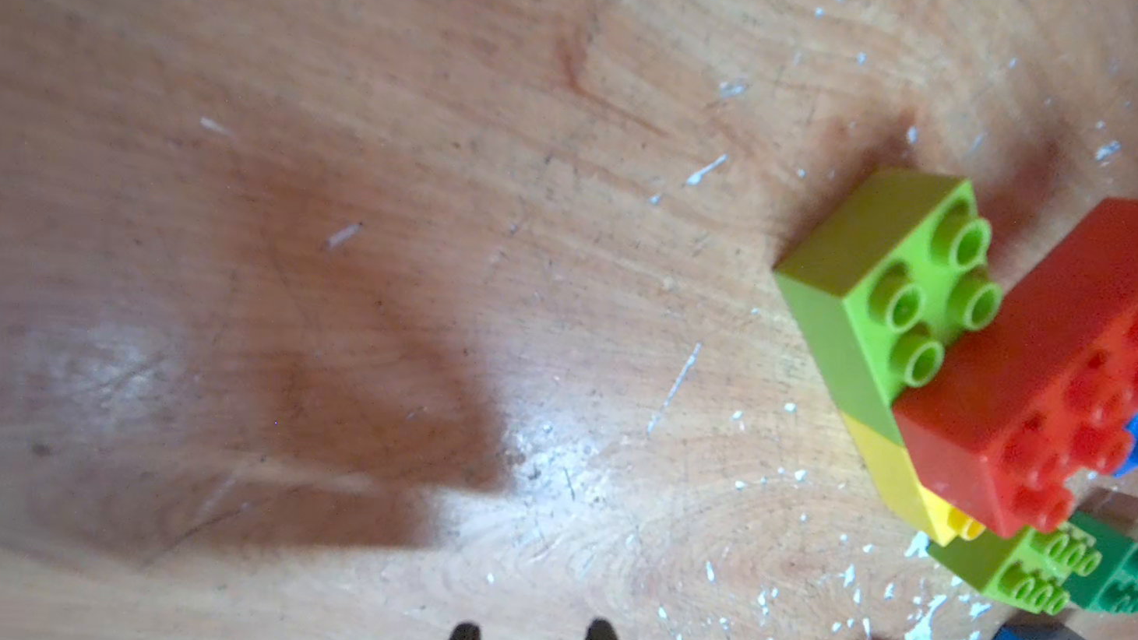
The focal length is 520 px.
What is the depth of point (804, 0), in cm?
9.4
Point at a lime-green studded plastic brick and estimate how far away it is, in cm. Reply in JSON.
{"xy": [884, 282], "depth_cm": 10.0}
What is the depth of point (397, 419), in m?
0.10
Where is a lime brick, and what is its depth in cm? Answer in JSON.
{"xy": [1019, 567], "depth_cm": 16.6}
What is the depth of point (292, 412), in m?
0.09
